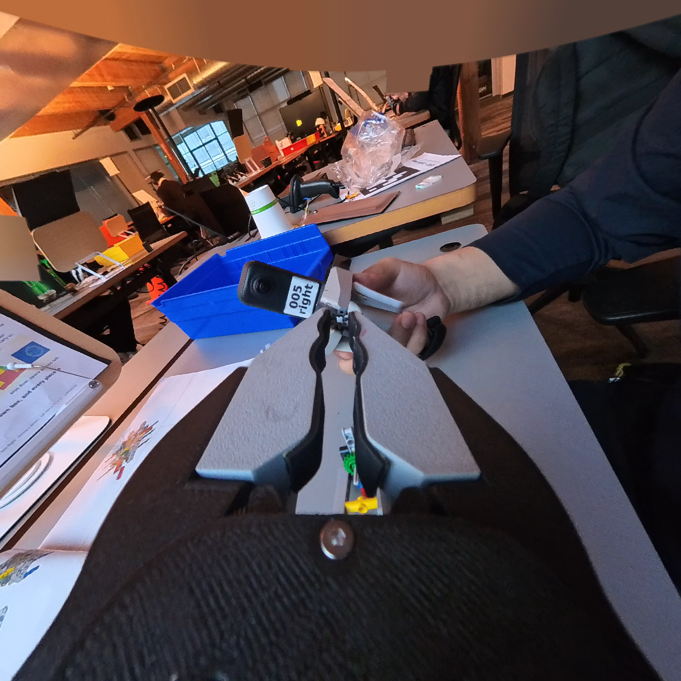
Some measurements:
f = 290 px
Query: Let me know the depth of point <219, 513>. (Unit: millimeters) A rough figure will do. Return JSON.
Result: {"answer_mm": 57}
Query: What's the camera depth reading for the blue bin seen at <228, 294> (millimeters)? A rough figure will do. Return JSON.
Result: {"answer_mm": 458}
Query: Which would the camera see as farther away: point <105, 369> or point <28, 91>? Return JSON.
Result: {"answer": "point <28, 91>"}
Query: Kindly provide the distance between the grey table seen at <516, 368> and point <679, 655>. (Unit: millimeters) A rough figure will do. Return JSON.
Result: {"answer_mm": 181}
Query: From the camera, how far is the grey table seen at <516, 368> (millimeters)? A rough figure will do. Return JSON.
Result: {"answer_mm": 267}
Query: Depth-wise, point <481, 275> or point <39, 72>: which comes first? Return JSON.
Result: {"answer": "point <481, 275>"}
